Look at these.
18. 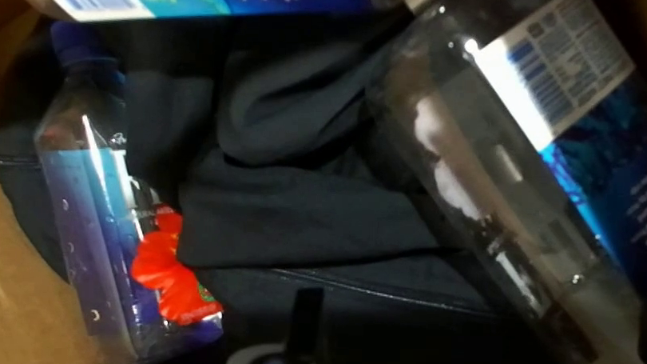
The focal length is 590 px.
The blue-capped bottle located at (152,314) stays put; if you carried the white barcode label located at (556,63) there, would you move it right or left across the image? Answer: left
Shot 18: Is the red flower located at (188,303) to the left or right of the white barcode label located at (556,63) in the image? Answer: left
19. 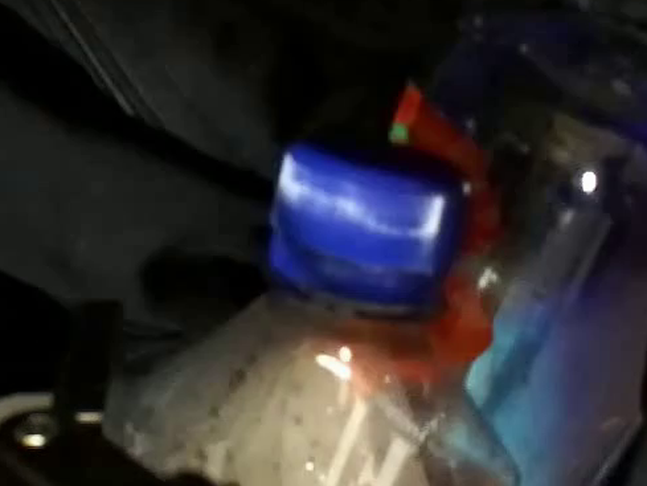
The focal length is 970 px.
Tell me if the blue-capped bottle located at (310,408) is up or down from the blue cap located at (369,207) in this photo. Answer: down
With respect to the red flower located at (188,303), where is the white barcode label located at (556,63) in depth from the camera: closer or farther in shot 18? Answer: closer
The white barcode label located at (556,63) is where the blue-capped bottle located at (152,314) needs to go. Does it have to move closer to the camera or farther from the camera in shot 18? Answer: closer
